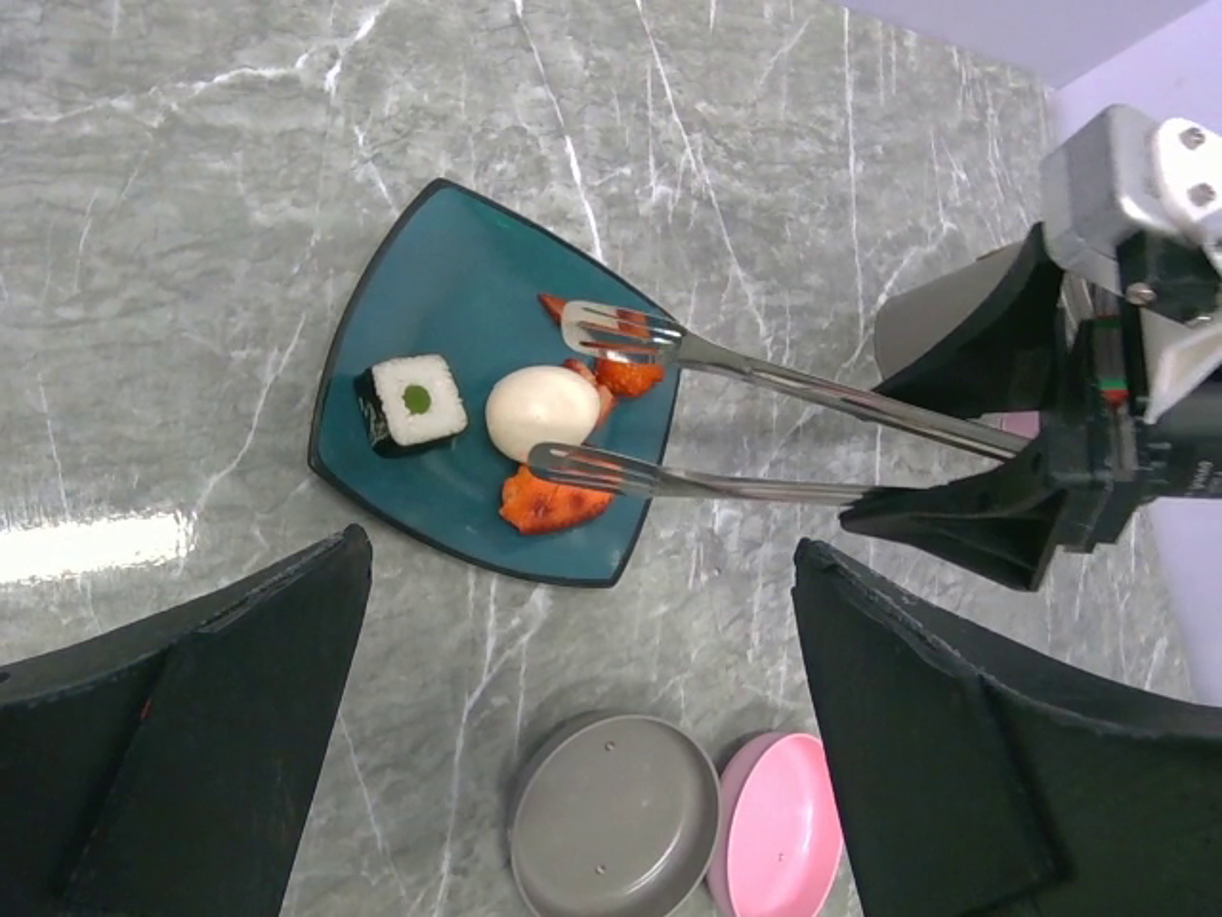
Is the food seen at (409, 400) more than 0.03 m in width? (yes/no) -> yes
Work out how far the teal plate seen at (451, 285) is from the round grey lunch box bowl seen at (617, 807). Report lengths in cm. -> approximately 28.5 cm
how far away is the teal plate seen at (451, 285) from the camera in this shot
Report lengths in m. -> approximately 0.387 m
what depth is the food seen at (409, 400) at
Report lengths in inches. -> approximately 13.6 in
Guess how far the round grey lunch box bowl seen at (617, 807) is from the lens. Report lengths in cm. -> approximately 38.9 cm
